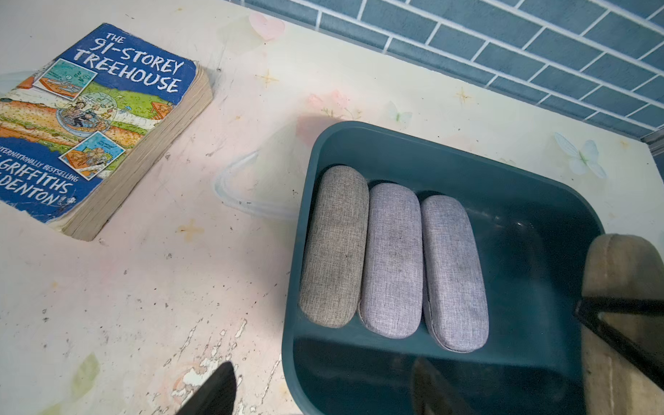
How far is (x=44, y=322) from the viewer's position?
18.6 cm

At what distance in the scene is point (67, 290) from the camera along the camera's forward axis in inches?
7.79

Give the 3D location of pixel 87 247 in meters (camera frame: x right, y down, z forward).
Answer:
(-0.224, 0.035, 0.213)

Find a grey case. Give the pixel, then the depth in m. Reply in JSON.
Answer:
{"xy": [333, 249], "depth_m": 0.234}

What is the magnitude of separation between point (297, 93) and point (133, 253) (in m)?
0.26

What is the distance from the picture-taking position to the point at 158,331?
0.20 meters

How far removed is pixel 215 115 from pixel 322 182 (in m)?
0.15

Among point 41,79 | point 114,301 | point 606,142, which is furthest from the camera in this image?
point 606,142

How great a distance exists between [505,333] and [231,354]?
0.31m

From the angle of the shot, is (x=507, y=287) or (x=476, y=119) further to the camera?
(x=476, y=119)

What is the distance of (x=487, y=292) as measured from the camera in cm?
29.9

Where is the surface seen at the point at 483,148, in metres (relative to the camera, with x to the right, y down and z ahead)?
(0.240, -0.087, 0.400)

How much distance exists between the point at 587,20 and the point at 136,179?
64.1 cm

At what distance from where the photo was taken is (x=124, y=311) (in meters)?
0.20

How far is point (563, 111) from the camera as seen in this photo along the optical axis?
53.0cm

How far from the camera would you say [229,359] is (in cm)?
21.0

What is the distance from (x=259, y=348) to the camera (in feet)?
0.72

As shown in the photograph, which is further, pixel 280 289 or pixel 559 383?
pixel 559 383
